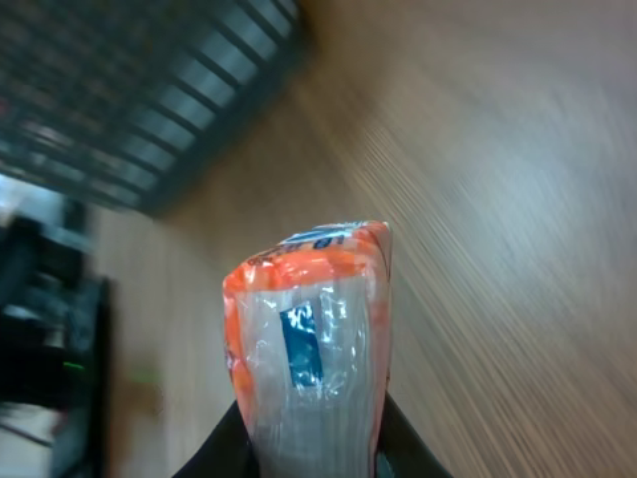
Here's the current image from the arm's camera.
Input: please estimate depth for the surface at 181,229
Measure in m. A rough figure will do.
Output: About 0.50 metres from the camera.
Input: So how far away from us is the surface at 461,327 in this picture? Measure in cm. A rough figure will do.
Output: It's about 24 centimetres away.
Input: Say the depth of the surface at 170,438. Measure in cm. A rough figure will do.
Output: I'd estimate 36 centimetres.
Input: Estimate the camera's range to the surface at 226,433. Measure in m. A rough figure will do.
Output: Roughly 0.07 metres from the viewpoint.
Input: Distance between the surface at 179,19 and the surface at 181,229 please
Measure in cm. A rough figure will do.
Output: Looks like 22 centimetres.
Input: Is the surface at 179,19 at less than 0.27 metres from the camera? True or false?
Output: False.
